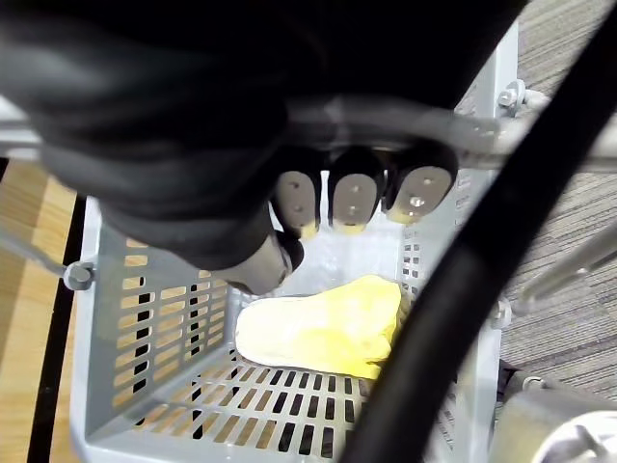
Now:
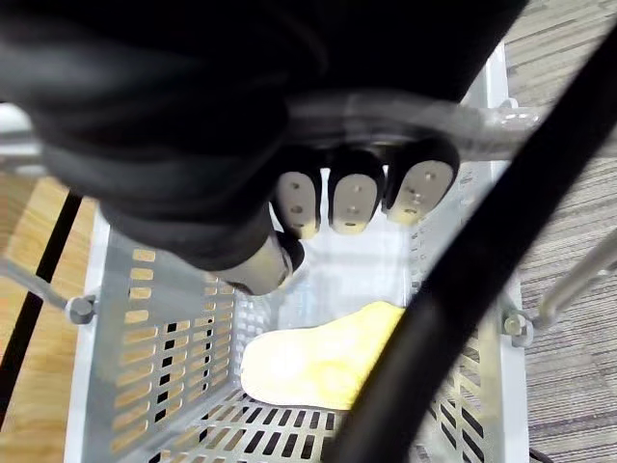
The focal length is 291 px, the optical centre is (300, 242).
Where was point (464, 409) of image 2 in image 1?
hidden
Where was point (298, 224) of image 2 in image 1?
on the gripper
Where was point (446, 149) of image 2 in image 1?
on the gripper
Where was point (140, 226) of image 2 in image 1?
on the gripper
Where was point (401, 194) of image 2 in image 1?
on the gripper
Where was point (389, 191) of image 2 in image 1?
on the gripper
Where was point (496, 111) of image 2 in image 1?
moved
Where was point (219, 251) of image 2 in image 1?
on the gripper
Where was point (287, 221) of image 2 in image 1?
on the gripper
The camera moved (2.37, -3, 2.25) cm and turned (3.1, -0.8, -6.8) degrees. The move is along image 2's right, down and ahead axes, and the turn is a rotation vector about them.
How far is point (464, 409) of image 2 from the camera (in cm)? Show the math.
Same point in image 1: hidden, so can't triangulate
Estimated depth ≈ 18.4 cm
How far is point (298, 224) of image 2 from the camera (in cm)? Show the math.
Same point in image 1: it moves with the camera, so can't triangulate
Estimated depth ≈ 10.5 cm
